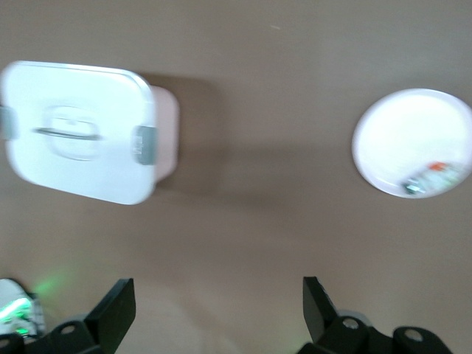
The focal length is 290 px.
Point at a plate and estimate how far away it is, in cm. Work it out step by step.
Location: (411, 140)
Edge pixels: (412, 89), (412, 198)
Size in pixels = 198 - 89 = 109 px
Physical size ≈ 18.5 cm
Depth = focal length × physical size / size in pixels = 290 × 18.5 / 109 = 49.2 cm
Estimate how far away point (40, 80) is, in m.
0.52
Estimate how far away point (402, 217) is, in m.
0.53
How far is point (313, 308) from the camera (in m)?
0.13
